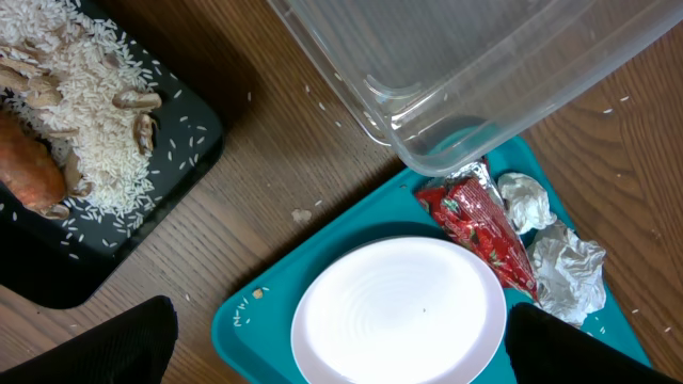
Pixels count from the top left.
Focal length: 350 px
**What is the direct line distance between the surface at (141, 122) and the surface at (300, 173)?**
They're about 4.5 in apart.

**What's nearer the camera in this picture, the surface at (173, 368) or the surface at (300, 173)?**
The closer one is the surface at (300, 173).

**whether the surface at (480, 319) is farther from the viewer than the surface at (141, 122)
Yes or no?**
yes

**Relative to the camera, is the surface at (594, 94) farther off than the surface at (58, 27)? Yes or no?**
yes

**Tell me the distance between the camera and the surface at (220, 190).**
10.4 in.

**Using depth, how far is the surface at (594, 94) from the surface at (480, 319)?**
About 8.2 in apart.

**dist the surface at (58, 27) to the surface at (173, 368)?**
Around 11.2 in.

